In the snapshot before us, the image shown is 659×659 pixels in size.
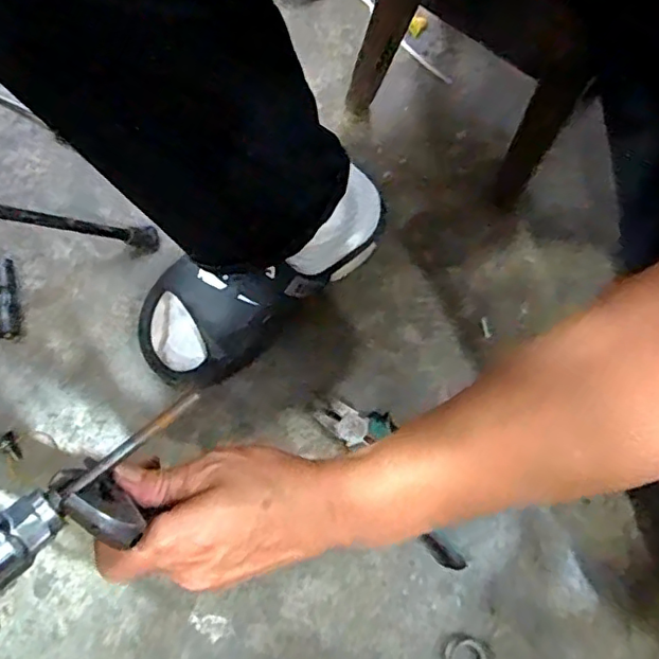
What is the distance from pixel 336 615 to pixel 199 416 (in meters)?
0.209

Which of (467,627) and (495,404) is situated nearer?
(495,404)

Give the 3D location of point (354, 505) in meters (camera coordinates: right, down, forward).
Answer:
(0.012, 0.092, 0.327)

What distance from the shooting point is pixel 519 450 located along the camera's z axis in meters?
0.303

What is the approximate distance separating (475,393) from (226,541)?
15.2 cm

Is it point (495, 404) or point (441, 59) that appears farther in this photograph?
point (441, 59)

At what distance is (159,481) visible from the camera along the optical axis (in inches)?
13.49

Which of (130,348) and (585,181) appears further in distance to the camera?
(585,181)

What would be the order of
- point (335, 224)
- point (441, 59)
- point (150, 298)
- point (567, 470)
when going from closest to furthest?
point (567, 470), point (335, 224), point (150, 298), point (441, 59)

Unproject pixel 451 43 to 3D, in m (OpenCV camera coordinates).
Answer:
(0.144, -0.339, 0.730)

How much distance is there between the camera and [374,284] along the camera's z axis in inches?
24.86

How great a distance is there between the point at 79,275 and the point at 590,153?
54.7 cm

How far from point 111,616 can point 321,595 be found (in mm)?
181

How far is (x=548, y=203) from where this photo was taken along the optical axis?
680 mm

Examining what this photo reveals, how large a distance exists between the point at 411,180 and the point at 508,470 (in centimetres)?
43.7

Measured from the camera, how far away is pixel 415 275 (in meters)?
0.635

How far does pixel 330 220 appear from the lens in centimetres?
50.1

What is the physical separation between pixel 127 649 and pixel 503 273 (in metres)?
0.494

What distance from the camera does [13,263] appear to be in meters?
0.606

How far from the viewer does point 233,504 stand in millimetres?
321

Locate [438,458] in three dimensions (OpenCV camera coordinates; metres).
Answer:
(0.054, 0.064, 0.317)

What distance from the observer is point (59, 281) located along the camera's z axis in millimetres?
605

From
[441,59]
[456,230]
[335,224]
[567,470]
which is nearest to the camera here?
[567,470]
